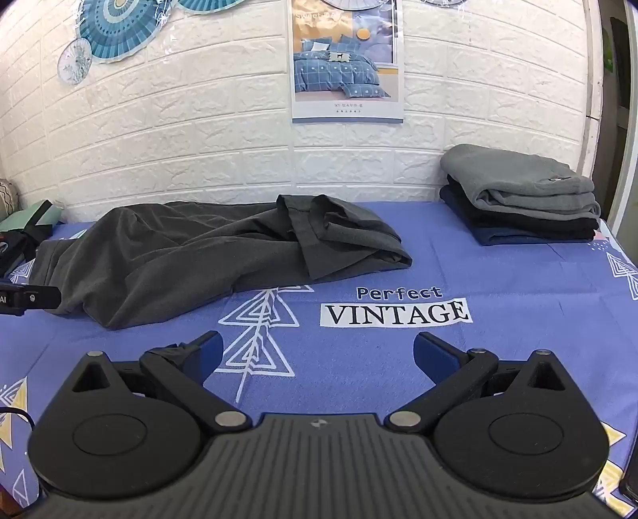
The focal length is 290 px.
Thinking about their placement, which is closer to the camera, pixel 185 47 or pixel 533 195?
pixel 533 195

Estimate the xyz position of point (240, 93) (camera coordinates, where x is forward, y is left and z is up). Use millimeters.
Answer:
(475, 144, 300)

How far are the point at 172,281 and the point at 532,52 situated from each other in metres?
0.736

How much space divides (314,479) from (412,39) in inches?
22.75

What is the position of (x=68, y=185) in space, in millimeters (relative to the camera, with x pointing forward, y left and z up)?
(569, 670, 191)

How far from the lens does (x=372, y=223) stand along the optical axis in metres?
0.358

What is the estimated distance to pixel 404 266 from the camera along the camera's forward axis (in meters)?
0.359

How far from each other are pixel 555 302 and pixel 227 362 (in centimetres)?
38.0

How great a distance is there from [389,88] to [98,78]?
0.621 m

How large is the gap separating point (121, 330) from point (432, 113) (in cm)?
59.4

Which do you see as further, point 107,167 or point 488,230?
point 107,167

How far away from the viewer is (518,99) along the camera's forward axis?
1.415 ft

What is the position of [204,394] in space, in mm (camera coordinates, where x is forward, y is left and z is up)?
(65, 29, -34)

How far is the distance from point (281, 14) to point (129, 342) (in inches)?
21.65

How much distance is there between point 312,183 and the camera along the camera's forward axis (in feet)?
1.858

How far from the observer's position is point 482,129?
0.479m

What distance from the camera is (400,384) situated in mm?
231

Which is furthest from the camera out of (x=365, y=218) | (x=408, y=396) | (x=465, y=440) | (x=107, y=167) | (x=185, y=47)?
(x=107, y=167)

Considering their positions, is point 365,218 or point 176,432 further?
point 365,218

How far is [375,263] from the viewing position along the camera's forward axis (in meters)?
0.354

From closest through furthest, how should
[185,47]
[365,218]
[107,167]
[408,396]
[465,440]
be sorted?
[465,440]
[408,396]
[365,218]
[185,47]
[107,167]

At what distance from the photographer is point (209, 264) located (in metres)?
0.322

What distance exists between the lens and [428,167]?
0.534 m
